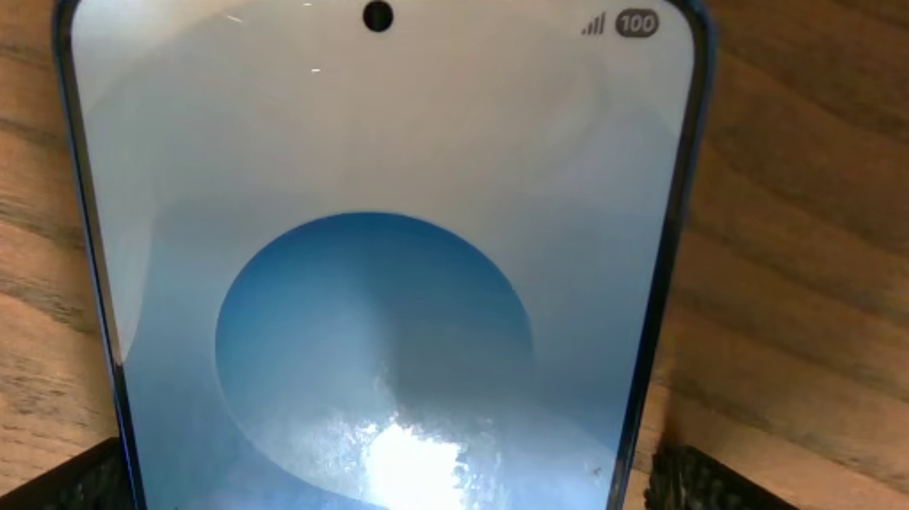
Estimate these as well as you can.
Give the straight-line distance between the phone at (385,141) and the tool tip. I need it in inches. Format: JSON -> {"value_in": 2.2}
